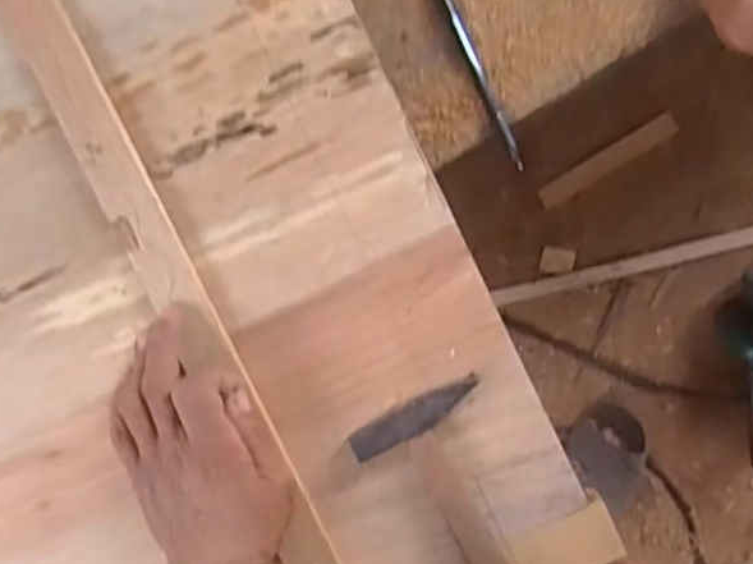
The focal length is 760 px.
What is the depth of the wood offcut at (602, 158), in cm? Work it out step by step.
Opposite edges: (541, 201), (675, 120)
True span ≈ 23.3 cm
Apparent span = √((675 − 541)² + (201 − 120)²) = 157 px
Depth = focal length × true span / apparent span = 760 × 23.3 / 157 = 112.8 cm
